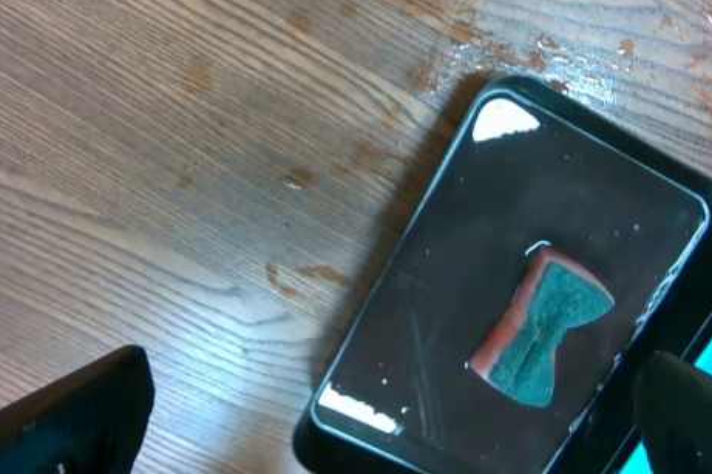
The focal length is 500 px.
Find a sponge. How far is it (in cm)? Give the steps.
Position in the image: (564, 298)
Opposite edges: (501, 391), (582, 267)
Apparent size = sqrt((582 - 501)**2 + (391 - 267)**2) = 148 px
Actual size ~ 10.1 cm
Distance from the camera = focal length * actual size / apparent size = 500 * 10.1 / 148 = 34.1 cm
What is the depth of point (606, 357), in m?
0.339
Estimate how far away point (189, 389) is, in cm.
33.9
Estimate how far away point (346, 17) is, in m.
0.295
